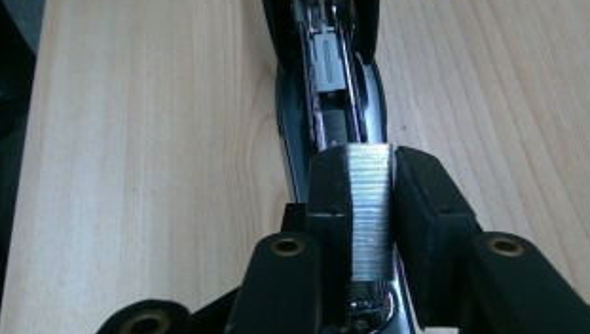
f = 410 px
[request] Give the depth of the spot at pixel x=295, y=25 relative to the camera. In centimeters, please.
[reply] 17.8 cm
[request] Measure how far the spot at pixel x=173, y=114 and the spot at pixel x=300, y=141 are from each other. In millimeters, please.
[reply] 75 mm
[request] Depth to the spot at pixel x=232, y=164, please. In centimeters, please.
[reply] 20.8 cm
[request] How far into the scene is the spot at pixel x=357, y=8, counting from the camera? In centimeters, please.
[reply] 17.5 cm
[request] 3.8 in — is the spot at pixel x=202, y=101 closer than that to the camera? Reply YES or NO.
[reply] NO
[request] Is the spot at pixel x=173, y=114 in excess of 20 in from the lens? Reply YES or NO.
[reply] NO
